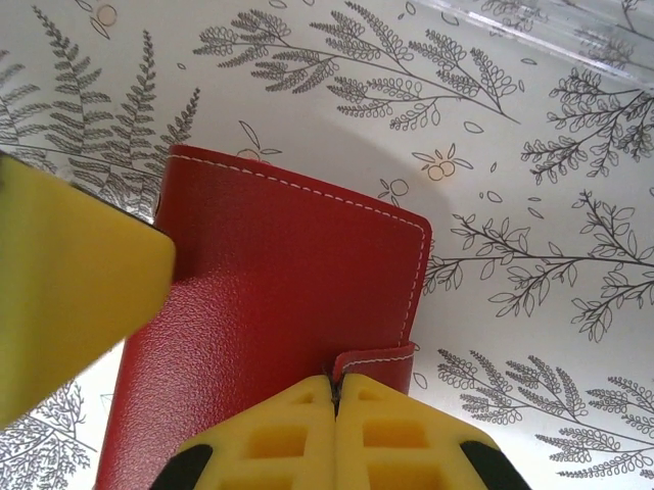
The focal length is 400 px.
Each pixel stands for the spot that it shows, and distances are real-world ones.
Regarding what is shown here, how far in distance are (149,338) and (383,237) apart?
2.66 inches

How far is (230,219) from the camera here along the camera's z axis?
0.332 feet

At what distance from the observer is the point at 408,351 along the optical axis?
0.396 ft

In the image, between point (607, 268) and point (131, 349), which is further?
point (607, 268)

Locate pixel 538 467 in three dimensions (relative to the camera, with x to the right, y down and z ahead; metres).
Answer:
(0.068, 0.073, 0.130)

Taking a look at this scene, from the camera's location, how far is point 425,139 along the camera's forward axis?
0.430 ft

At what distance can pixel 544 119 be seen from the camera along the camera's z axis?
5.02 inches

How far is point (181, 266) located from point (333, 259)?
0.039 meters

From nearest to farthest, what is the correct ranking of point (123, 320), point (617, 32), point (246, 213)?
1. point (123, 320)
2. point (246, 213)
3. point (617, 32)

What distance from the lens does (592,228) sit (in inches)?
4.99

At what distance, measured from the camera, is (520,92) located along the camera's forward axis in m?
0.128

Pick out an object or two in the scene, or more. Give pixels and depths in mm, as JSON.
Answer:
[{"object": "red cover", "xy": [276, 296], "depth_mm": 102}]

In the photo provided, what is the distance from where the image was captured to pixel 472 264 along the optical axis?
13.1 cm

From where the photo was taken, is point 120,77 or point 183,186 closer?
point 183,186

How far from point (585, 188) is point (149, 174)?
0.480 feet

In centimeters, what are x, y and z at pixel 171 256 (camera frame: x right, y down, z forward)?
(-3.6, 0.3, 9.0)

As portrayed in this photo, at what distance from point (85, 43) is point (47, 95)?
0.077 feet

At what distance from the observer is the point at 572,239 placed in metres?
0.127
